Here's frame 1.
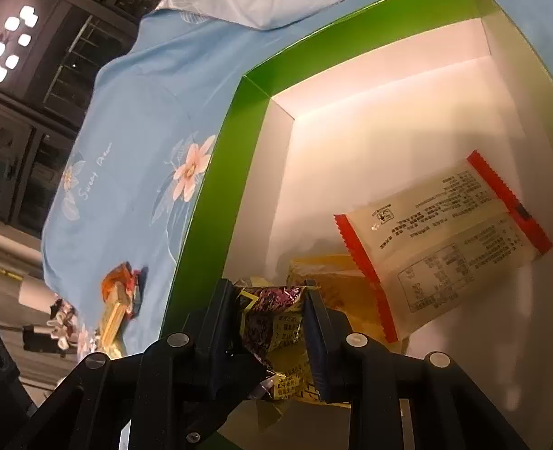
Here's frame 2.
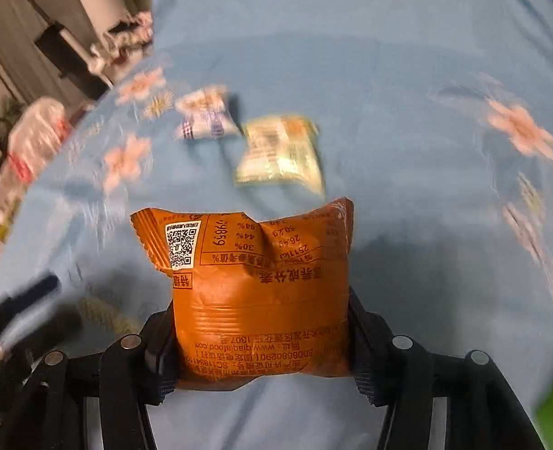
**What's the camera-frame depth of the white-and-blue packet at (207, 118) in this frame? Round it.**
Estimated at 0.29 meters.

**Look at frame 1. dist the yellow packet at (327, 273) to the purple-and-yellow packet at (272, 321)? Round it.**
Around 0.04 meters, point to point.

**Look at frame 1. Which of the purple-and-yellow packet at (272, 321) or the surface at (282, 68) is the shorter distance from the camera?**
The purple-and-yellow packet at (272, 321) is the nearer one.

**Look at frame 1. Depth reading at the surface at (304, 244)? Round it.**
0.19 meters.

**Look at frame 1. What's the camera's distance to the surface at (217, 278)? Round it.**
It's about 0.17 meters away.

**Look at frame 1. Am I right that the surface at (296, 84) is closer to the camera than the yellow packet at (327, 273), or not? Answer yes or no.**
no

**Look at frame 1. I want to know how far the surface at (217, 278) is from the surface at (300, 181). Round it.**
About 0.10 meters, straight-line.

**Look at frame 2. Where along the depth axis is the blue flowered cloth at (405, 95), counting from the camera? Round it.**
Somewhere near 0.30 meters.

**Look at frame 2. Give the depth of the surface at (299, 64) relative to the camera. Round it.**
Estimated at 0.36 meters.

